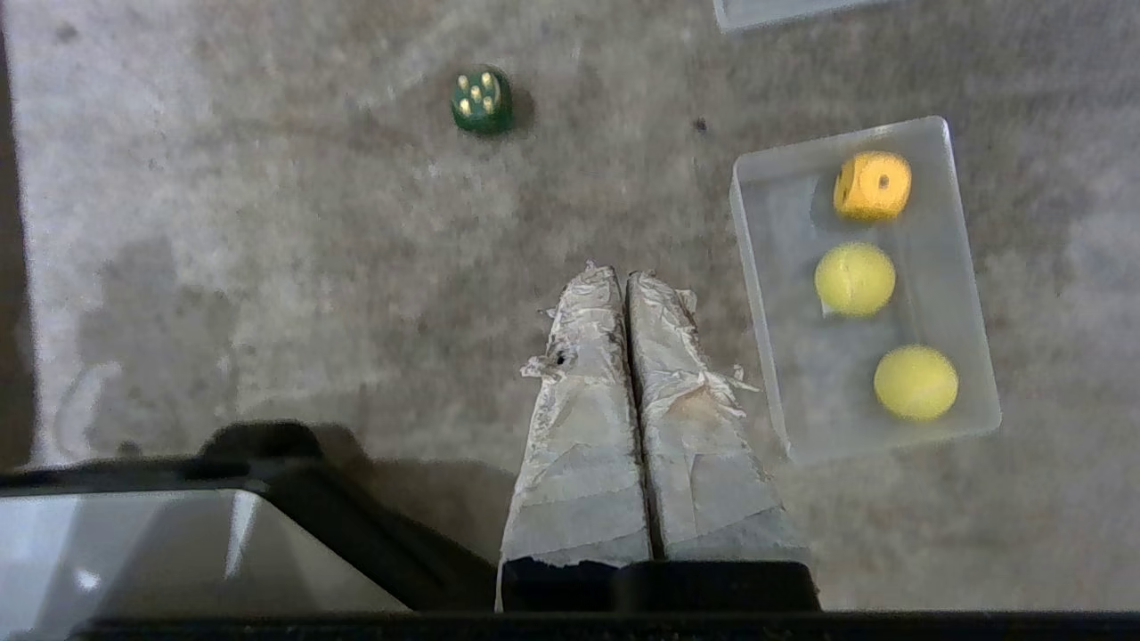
Input: Teleop here, how wide is the dark green die at (481, 90) so I can set the jaws?
A: 9 cm
B: 6 cm
Output: B
Input: Based on this photo, what's the distance between the yellow die at (873, 183) and the ball at (916, 377)?
A: 74 cm
B: 17 cm
C: 46 cm
D: 28 cm
Output: B
